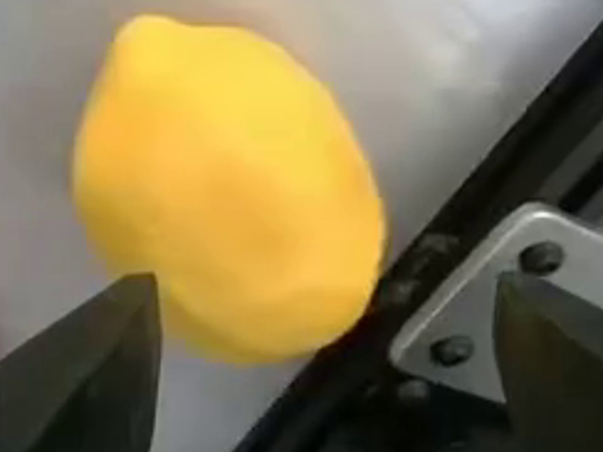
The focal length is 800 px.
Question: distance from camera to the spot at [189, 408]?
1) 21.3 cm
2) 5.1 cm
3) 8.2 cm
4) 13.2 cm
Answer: 1

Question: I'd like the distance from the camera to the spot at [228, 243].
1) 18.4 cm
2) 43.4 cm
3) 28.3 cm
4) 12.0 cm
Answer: 4

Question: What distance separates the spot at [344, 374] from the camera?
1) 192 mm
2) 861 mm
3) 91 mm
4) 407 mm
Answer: 1

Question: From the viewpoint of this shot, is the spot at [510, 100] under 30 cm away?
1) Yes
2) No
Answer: 1

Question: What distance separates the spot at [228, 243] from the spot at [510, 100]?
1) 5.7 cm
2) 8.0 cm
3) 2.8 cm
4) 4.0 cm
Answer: 2

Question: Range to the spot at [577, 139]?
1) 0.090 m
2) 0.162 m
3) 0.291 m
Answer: 2

